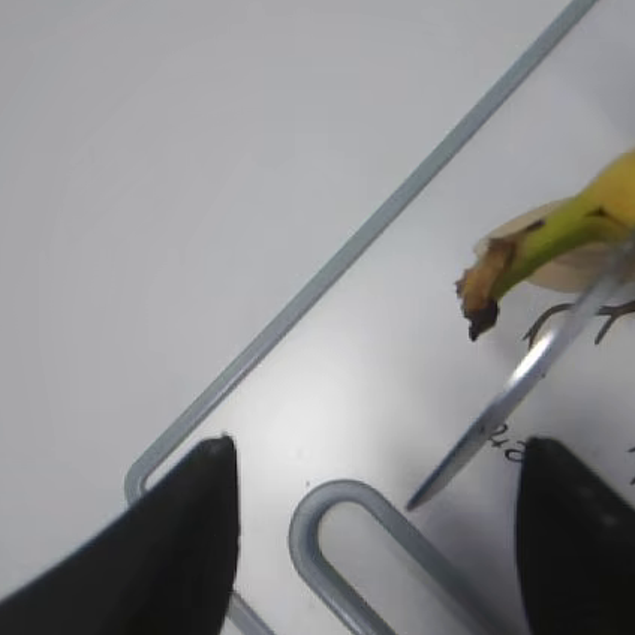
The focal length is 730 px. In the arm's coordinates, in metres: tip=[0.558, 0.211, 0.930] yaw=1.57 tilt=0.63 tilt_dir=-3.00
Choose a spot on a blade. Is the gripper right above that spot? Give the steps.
Blade: pixel (544, 354)
Spot straight below the gripper: (413, 496)
Error right in the image ≈ 0.050 m
Error up in the image ≈ 0.053 m
Image right, in the arm's axes = (cos(yaw), sin(yaw)) = (cos(1.57), sin(1.57)) = (0.001, 1.000)
Image up, in the arm's axes = (-sin(yaw), cos(yaw)) = (-1.000, 0.001)
Move = error right · image right + error up · image up = 0.050 · (0.001, 1.000) + 0.053 · (-1.000, 0.001) = (-0.053, 0.050) m
Target = tip + move = (0.558, 0.211) + (-0.053, 0.050) = (0.505, 0.261) m
Distance to move = √((-0.053)² + 0.050²) = 0.073 m
Lined up (within 0.02 m)? 0.073 ≥ 0.02, so no
